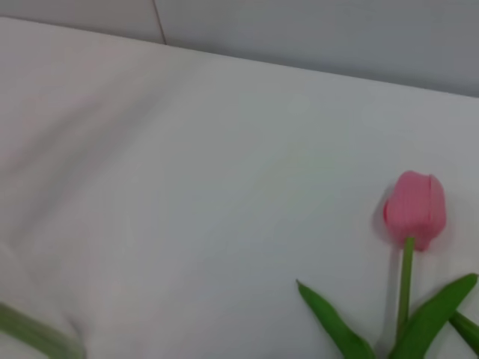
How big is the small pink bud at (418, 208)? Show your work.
True span: about 4.8 cm
Edge pixels: (400, 242), (435, 177)
Apparent span = sqrt((435 - 400)^2 + (242 - 177)^2) = 74 px
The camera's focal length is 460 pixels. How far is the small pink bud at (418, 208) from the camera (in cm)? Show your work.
Distance = focal length * true span / apparent span = 460 * 4.8 / 74 = 29.8 cm
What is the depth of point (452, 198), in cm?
33.0
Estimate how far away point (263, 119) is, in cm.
40.4
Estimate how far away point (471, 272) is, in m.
0.296
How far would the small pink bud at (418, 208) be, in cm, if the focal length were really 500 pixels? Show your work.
Distance = focal length * true span / apparent span = 500 * 4.8 / 74 = 32.4 cm
